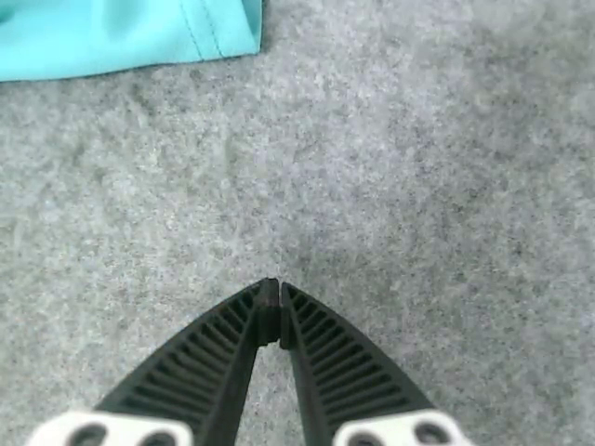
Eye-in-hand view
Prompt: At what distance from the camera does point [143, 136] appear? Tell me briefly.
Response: Point [143, 136] has a depth from the camera of 14.8 centimeters.

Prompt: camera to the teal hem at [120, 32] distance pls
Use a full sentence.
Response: The distance between the camera and the teal hem at [120, 32] comes out to 13.5 centimeters.

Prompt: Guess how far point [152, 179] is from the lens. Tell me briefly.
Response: The z-distance from the camera to point [152, 179] is 14.6 centimeters.

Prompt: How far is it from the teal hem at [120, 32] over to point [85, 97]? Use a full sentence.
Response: The direct distance between the teal hem at [120, 32] and point [85, 97] works out to 3.0 centimeters.

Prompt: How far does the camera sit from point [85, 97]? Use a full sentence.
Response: From the viewpoint of this photo, point [85, 97] is 15.1 centimeters away.

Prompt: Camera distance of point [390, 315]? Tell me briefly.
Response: The distance from the camera to point [390, 315] is 13.6 centimeters.

